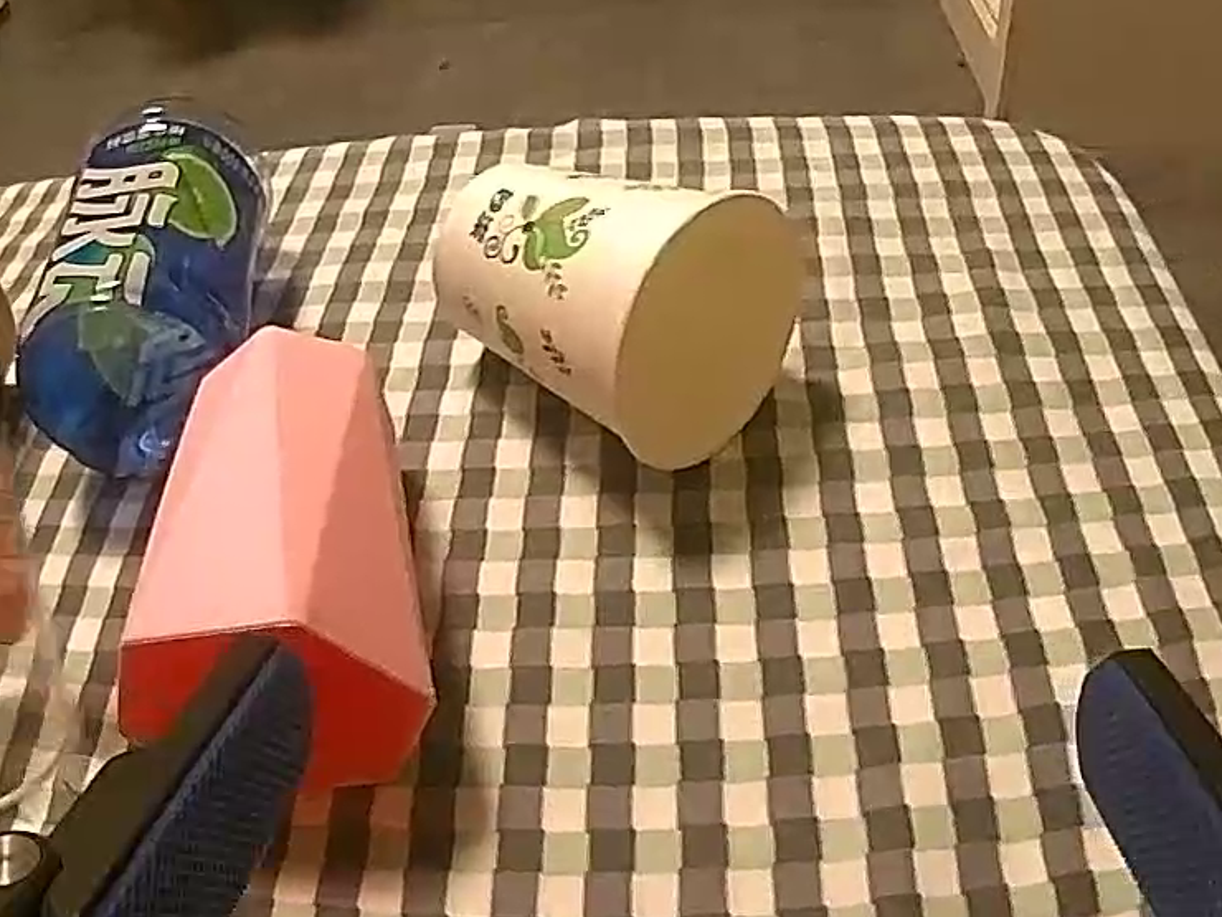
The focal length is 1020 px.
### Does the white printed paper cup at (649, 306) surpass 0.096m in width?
no

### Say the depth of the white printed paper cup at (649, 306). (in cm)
The distance from the camera to the white printed paper cup at (649, 306) is 22.9cm.

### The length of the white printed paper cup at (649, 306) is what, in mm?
The longest measurement of the white printed paper cup at (649, 306) is around 99mm.

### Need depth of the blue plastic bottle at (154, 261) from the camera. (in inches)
Along the camera's viewing axis, the blue plastic bottle at (154, 261) is 9.4in out.

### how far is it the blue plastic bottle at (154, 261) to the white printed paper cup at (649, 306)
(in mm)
The distance of the blue plastic bottle at (154, 261) from the white printed paper cup at (649, 306) is about 133mm.

